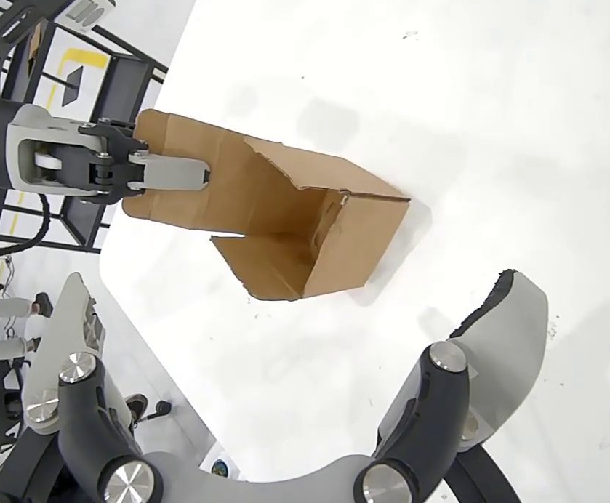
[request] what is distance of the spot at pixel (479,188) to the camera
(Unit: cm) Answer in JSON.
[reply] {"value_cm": 27.9}
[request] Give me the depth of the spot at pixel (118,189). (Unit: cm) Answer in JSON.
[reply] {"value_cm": 20.3}
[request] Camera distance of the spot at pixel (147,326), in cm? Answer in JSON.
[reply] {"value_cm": 50.6}
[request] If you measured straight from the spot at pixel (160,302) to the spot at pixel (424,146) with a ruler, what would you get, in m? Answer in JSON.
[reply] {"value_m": 0.407}
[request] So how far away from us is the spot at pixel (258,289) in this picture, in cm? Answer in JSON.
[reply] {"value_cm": 24.5}
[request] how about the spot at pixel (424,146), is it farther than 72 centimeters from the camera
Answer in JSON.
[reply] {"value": false}
